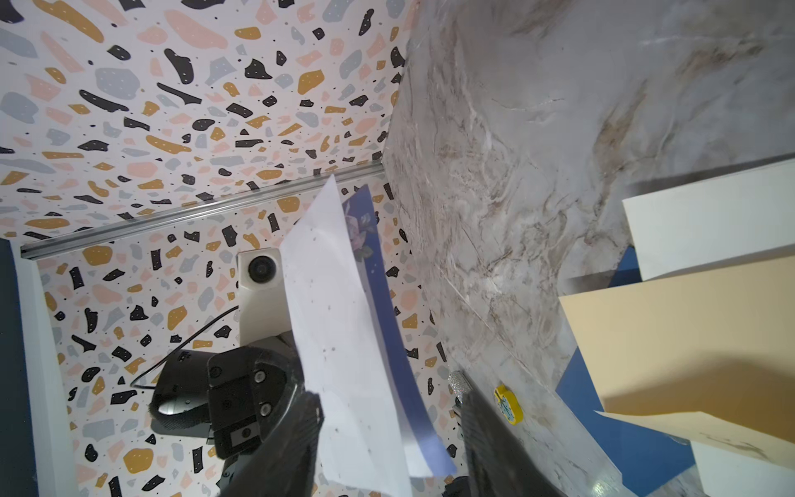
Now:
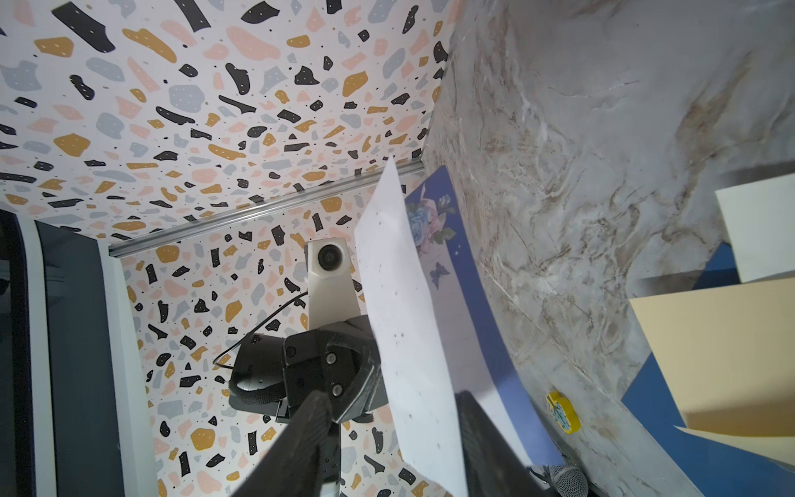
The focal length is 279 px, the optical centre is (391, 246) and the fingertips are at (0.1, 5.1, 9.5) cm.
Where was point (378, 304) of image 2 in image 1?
[305, 320]
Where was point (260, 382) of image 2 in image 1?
[187, 403]
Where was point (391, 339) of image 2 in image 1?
[318, 355]
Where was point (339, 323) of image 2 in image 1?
[271, 338]
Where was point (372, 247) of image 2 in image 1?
[302, 262]
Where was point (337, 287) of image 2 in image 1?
[271, 300]
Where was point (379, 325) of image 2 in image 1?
[305, 342]
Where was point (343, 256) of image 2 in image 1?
[277, 268]
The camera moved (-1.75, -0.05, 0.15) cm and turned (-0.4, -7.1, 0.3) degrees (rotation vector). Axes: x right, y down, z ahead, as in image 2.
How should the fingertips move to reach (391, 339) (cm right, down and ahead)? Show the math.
In image 1: (318, 355)
Lens distortion: small
Corrected for the turn = (318, 355) rotated by (0.4, 7.1, -0.3) degrees = (355, 350)
Parallax in x = 355 - 391 = -36 px
Pixels from centre = 355 - 391 = -36 px
Depth = (focal length × move right - pixels from centre × move ahead) / parallax = (279 × (-1.75) - (-36) × 0.15) / (-36) = (-488.25 - (-5.4)) / (-36) = -482.85 / (-36) = 13.4 cm
Right of the camera ≈ 0.0 cm
Down from the camera ≈ 4.2 cm
Offset = (right, down, depth) - fingertips = (0.0, 4.2, 13.4) - (0.1, 5.1, 9.5) = (-0.1, -0.9, 3.9) cm
Between the fingers? no
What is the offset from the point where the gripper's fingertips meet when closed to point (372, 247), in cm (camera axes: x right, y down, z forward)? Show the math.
In image 1: (302, 262)
Lens distortion: small
Corrected for the turn = (302, 262) rotated by (0.4, 7.1, -0.3) degrees = (339, 260)
Parallax in x = 339 - 372 = -33 px
Pixels from centre = 339 - 391 = -52 px
Depth = (focal length × move right - pixels from centre × move ahead) / parallax = (279 × (-1.75) - (-52) × 0.15) / (-33) = (-488.25 - (-7.8)) / (-33) = -480.45 / (-33) = 14.6 cm
Right of the camera = (x - centre x) × depth / focal length = (372 - 391) × 14.6 / 279 = -1.0 cm
Down from the camera = (y - centre y) × depth / focal length = (247 - 246) × 14.6 / 279 = 0.1 cm
Offset = (right, down, depth) - fingertips = (-1.0, 0.1, 14.6) - (0.1, 5.1, 9.5) = (-1.1, -5.0, 5.1) cm
Between the fingers? no
